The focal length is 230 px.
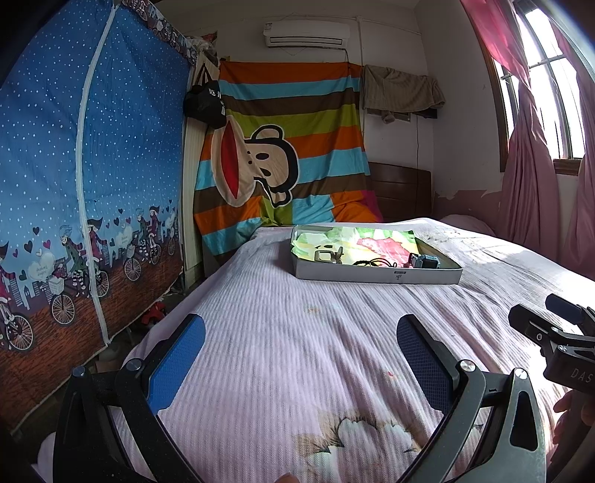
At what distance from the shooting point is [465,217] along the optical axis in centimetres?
120.5

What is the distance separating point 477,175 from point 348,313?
1642 millimetres

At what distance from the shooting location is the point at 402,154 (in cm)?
174.9

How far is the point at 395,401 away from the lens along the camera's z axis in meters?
0.146

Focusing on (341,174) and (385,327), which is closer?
(385,327)

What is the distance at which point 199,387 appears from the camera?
13.8 cm

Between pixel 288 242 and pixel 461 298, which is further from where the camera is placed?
pixel 288 242

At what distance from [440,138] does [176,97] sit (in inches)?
81.99

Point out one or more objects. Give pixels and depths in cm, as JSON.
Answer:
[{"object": "shallow grey tray", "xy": [376, 276], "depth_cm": 37.0}, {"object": "bed", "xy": [297, 334], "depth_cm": 22.2}, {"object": "striped cartoon-monkey sheet", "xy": [275, 163], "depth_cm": 159.6}]

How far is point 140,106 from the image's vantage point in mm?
611

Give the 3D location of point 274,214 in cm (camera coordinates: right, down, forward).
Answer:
(-16.0, -23.8, 149.9)

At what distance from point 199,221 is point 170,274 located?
18.19 inches

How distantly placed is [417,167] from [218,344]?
83.55 inches

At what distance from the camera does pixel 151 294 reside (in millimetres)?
864

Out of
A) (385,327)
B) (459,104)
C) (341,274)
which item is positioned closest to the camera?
(385,327)

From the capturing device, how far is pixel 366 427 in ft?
0.411

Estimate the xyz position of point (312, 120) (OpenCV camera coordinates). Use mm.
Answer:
(114, -1042, 1619)

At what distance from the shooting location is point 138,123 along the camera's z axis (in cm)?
63.7
